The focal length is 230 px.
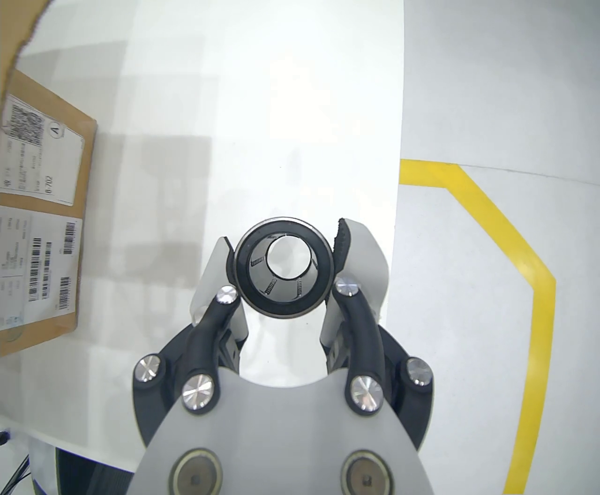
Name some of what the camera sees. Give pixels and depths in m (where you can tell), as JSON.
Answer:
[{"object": "shipping label", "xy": [32, 155]}, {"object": "black-rimmed metal sleeve", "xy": [284, 268], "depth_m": 0.218}]

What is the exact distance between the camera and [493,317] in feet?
2.370

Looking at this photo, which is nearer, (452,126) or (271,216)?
(271,216)

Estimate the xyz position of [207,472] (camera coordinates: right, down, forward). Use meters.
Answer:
(-0.017, 0.049, 0.043)

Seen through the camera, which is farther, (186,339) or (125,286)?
(125,286)

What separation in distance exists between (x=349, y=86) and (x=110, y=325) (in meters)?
0.352

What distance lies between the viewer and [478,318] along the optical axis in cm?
72.7

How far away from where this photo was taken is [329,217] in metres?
0.216

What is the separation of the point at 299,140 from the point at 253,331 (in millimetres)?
196

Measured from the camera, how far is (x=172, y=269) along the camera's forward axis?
0.226 m

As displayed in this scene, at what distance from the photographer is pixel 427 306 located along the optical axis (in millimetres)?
746

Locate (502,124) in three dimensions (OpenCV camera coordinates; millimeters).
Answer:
(794, -422, 751)

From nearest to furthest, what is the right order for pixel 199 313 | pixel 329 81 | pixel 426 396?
pixel 426 396, pixel 199 313, pixel 329 81

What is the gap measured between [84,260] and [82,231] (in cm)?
3.1

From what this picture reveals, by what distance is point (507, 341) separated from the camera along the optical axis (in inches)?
28.15

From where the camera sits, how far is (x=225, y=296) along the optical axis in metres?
0.090

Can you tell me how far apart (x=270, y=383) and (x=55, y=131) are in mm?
310

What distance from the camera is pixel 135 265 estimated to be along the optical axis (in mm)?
229
